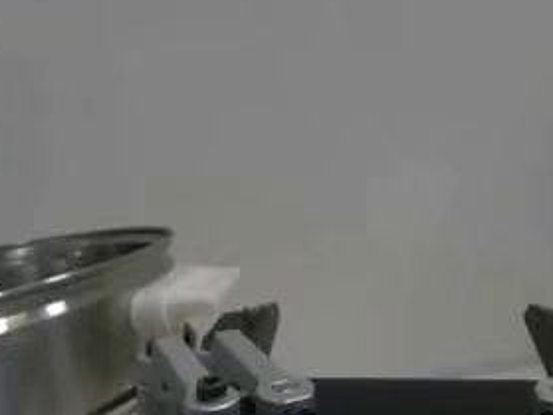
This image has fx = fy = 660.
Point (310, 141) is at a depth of 659 millimetres.
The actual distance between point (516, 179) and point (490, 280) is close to 107 millimetres.
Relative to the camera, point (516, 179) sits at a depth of 639 millimetres.
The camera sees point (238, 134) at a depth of 666 millimetres.
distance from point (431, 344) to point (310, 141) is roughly 240 millimetres
